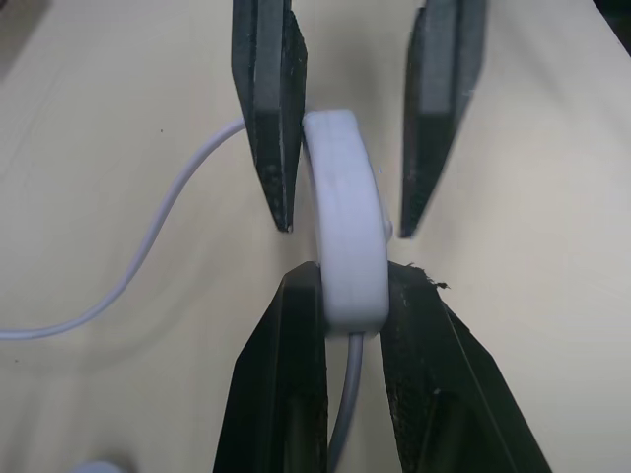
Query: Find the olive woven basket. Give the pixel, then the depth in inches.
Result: Not in view.
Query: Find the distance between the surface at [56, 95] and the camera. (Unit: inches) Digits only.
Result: 11.8
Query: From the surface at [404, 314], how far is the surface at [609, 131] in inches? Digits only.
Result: 6.6
